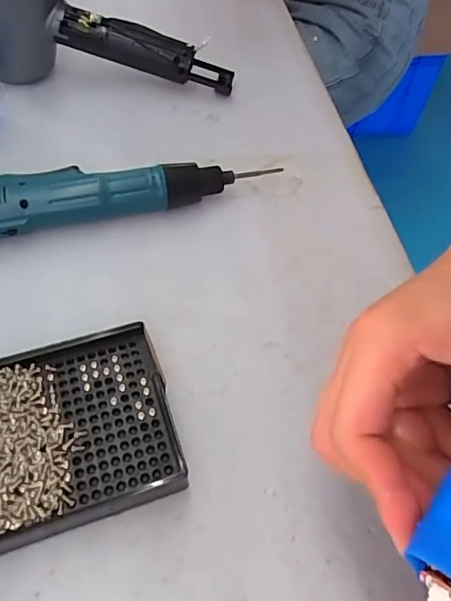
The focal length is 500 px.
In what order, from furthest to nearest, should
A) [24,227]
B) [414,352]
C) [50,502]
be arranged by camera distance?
[24,227], [50,502], [414,352]

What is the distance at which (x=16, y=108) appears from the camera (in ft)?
1.350

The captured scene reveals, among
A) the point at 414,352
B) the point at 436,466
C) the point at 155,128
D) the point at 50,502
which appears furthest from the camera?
the point at 155,128

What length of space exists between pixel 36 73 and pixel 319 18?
43.5 centimetres

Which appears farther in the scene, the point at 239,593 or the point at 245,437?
the point at 245,437

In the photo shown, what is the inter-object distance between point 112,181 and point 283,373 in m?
0.172

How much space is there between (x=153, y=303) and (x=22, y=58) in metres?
0.267

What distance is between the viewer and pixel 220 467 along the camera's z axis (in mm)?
275

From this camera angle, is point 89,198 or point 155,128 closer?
point 89,198

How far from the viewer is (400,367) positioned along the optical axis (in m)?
0.191

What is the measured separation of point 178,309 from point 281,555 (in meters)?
0.146

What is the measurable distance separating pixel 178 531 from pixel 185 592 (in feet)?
0.081

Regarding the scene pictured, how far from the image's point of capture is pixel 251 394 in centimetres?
29.8

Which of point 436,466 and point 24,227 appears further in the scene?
point 24,227

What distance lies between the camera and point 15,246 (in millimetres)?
325

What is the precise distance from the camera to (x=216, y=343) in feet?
1.035

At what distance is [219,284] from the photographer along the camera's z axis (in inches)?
13.40

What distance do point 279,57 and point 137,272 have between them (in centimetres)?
29.8

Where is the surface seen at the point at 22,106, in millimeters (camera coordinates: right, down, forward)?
(-179, -171, 414)

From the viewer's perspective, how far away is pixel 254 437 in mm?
285

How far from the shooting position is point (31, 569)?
9.53 inches

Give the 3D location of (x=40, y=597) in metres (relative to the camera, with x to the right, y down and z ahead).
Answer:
(-0.084, 0.133, 0.237)

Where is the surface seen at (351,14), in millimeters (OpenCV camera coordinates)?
(180, -410, 683)
